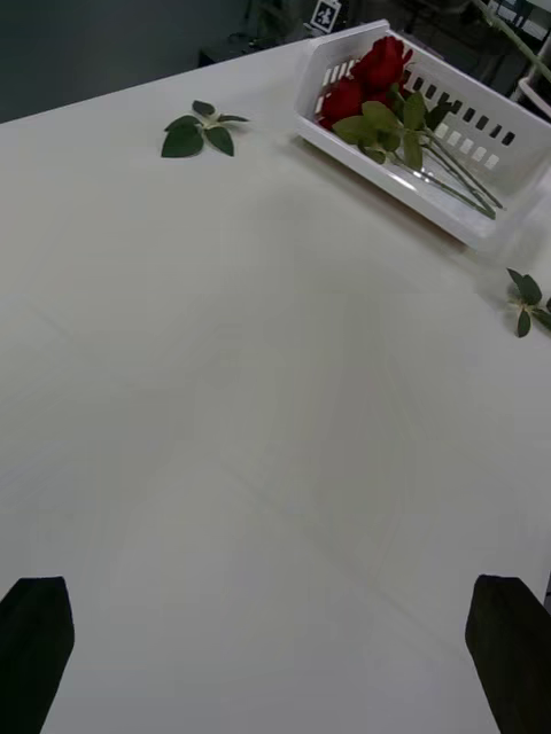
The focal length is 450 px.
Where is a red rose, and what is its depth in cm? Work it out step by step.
Location: (387, 60)
Endpoints: (369, 52), (400, 79)
Apparent size = sqrt((400 - 369)^2 + (79 - 52)^2) = 41 px
Actual size: about 6.1 cm
Distance from the camera = focal length * actual size / apparent size = 450 * 6.1 / 41 = 67.0 cm
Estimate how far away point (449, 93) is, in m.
0.73
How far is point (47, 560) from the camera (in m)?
0.29
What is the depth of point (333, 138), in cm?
62.1
